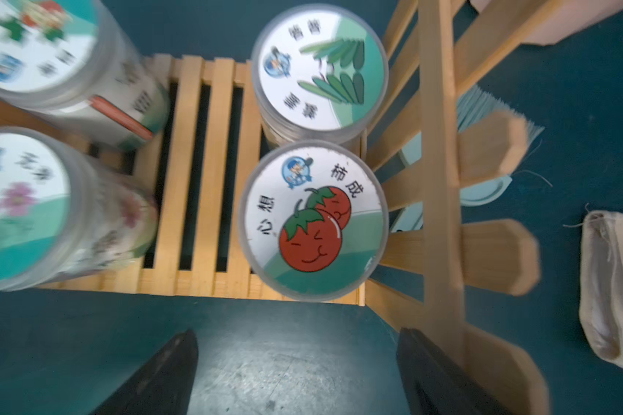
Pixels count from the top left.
To be in line with the tomato-lidded seed container seen at 314,216, the fingertips should slide 0.010 metres to the right.
In the gripper's frame, the tomato-lidded seed container seen at 314,216 sits relative to its pointing line, up or down, at 0.023 metres up.
